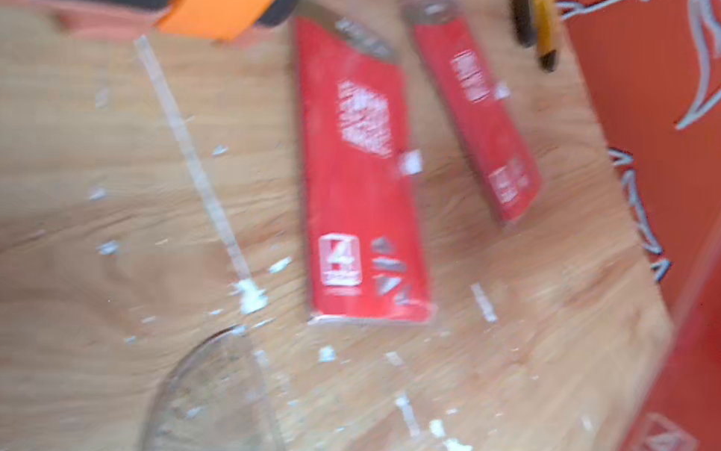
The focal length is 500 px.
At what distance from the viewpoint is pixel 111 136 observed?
0.183 metres

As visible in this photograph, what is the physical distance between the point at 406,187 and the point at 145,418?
0.175 metres

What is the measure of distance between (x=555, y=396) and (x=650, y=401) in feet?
0.531

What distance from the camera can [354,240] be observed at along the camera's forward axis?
9.57 inches

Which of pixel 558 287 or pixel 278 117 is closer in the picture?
pixel 278 117

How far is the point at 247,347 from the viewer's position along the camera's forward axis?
0.647ft

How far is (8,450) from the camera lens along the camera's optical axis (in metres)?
0.137

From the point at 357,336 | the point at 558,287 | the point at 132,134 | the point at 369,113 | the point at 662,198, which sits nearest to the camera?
the point at 132,134

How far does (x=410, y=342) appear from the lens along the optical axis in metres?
0.267

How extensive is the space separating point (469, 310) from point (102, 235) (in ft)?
0.708

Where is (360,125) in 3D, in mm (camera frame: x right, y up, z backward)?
(0, 50, -270)

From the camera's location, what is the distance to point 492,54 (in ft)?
1.474

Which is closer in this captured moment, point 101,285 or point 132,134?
point 101,285

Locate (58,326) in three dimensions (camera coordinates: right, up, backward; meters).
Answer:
(-0.094, -0.029, -0.154)

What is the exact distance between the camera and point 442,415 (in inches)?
10.55

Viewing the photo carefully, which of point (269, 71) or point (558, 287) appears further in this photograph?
point (558, 287)

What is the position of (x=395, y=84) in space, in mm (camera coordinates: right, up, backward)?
(22, 80, -307)

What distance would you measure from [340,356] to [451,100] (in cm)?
20.8

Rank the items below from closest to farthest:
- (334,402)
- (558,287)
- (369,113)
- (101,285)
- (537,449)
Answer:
1. (101,285)
2. (334,402)
3. (369,113)
4. (537,449)
5. (558,287)

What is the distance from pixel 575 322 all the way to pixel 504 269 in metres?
0.106

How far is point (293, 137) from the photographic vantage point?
0.248m

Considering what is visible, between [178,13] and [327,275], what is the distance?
11.6cm

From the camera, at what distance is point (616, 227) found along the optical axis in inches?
21.90
